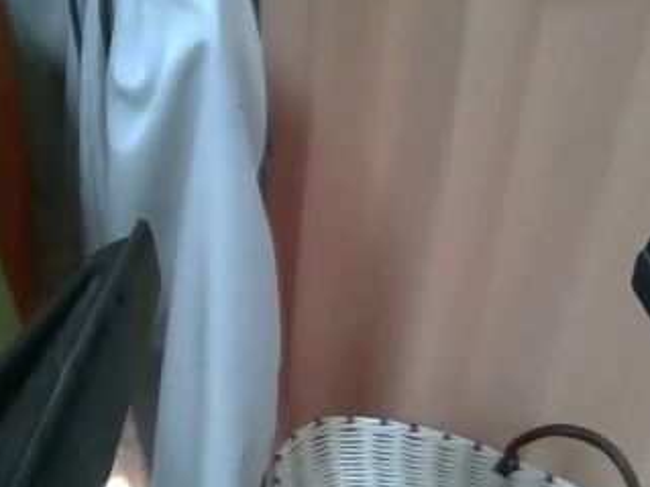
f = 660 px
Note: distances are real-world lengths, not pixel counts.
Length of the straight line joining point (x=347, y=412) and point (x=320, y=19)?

Approximately 53.8 centimeters

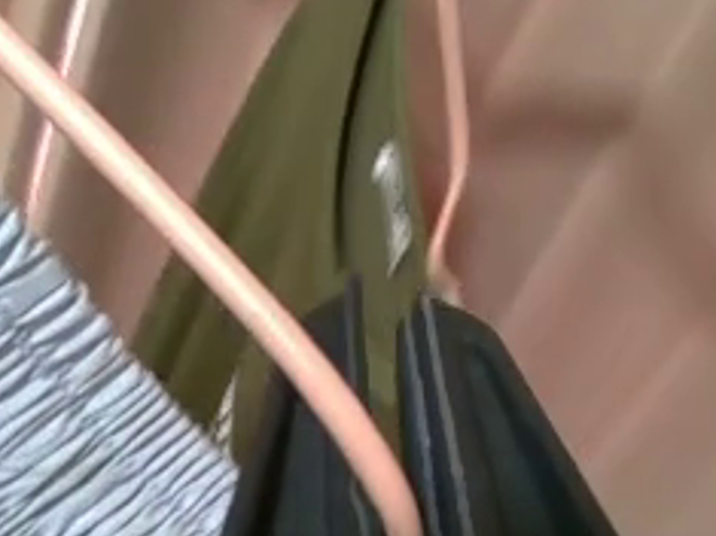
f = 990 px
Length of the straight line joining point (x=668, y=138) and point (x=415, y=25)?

Approximately 14.8 centimeters

